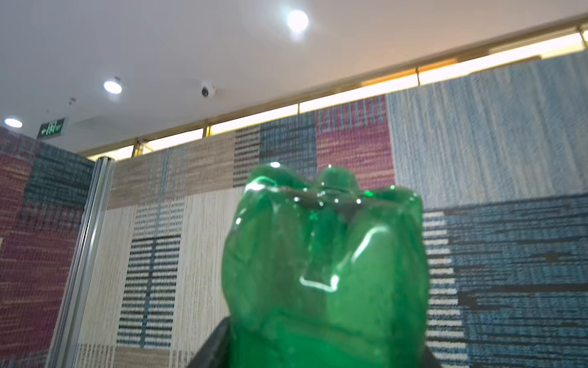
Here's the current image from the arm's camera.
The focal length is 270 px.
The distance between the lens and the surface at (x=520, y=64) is 43.1cm.
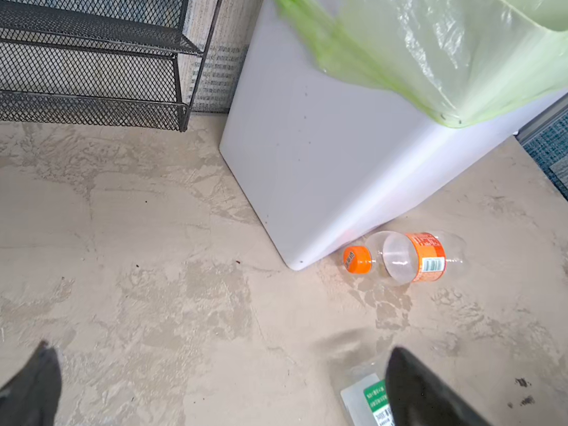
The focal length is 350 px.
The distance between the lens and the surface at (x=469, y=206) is 64.0cm.
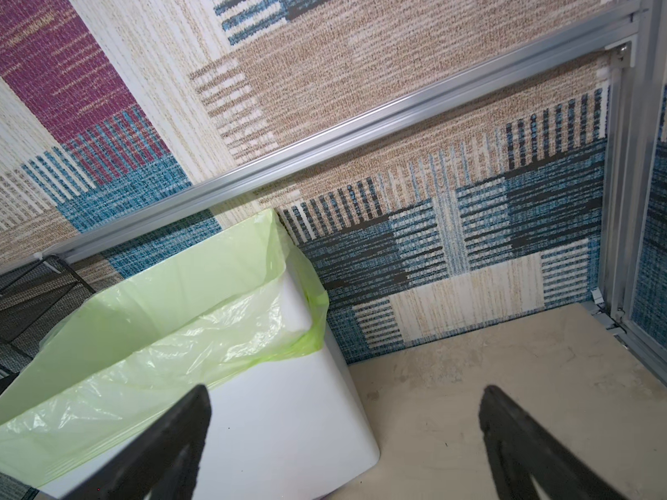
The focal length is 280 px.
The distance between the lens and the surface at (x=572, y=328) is 42.6cm.
